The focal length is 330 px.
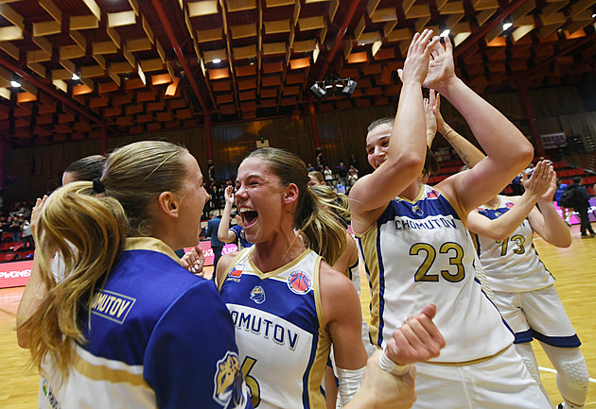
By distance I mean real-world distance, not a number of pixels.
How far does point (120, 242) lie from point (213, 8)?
8240 mm

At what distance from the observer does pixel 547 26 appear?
1069 cm

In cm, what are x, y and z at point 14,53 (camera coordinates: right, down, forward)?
(-707, -378, 835)

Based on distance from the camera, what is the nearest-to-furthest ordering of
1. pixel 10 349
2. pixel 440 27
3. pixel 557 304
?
pixel 557 304 < pixel 10 349 < pixel 440 27

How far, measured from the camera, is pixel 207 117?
15.2 metres

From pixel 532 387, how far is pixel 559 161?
19304mm

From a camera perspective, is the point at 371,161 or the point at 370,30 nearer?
the point at 371,161

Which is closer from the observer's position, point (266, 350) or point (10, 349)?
point (266, 350)

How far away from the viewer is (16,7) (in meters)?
7.50

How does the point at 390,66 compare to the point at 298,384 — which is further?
the point at 390,66

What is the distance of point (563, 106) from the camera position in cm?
1752

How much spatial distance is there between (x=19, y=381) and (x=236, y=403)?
13.0 ft

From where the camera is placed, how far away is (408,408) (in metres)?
0.79

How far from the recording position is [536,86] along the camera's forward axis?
17.6 m

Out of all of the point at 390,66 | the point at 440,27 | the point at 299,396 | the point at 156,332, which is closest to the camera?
the point at 156,332

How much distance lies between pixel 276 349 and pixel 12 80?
41.2 feet

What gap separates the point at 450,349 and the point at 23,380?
4.10 meters

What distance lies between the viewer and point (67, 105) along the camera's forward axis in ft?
41.0

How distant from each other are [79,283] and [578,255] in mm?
8466

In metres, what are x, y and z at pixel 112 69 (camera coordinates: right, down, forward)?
(-5.37, -3.91, 9.66)

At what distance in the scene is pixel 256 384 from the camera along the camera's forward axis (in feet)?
3.49

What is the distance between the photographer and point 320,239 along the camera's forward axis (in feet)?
4.94

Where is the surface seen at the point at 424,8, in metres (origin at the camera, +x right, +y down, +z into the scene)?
(3.27, -5.08, 8.67)
